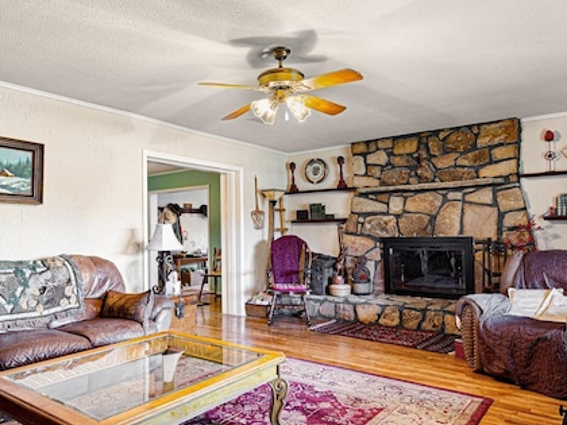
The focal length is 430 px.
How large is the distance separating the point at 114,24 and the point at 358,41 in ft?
5.16

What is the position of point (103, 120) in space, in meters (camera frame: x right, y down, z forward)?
(-1.82, -0.92, 4.23)

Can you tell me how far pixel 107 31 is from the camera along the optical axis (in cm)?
265

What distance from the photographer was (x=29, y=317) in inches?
123

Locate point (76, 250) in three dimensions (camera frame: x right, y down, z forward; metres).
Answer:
(-1.97, 0.36, 3.94)

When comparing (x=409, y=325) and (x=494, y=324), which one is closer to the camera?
(x=494, y=324)

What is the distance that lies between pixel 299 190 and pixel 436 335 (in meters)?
2.93

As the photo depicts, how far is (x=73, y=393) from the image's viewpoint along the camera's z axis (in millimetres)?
1928

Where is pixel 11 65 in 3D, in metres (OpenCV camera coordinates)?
(-2.04, -1.10, 3.10)

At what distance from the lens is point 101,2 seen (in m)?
2.31

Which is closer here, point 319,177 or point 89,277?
point 89,277

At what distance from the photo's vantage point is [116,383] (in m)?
2.12

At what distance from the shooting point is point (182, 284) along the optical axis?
8273mm

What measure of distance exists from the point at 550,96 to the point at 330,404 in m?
3.62

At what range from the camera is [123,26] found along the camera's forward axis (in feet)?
8.51

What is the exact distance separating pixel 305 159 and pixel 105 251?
12.0 ft

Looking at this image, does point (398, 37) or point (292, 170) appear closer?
point (398, 37)

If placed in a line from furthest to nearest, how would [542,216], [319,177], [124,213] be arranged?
1. [319,177]
2. [542,216]
3. [124,213]

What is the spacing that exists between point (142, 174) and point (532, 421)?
12.9 ft

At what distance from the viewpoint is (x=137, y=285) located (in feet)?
14.7

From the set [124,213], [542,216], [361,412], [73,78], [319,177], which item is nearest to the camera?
[361,412]

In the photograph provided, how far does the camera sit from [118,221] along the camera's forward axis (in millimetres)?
4319

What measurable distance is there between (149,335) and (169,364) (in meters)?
0.75
